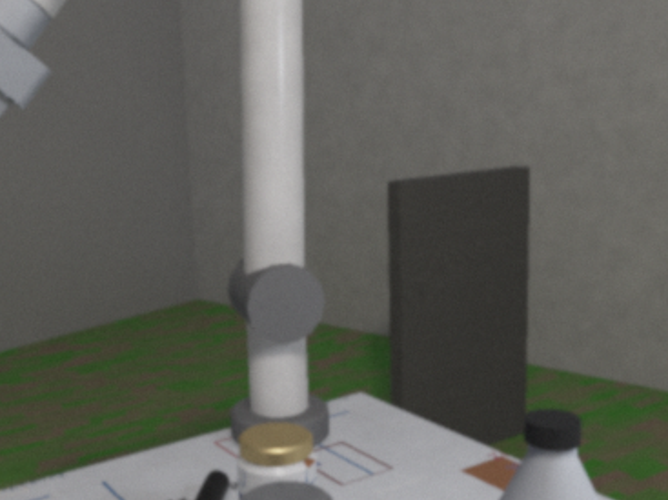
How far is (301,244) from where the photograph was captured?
94.2 cm

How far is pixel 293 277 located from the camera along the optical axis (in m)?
0.918

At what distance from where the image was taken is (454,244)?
236.0 cm

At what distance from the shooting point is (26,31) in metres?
0.818
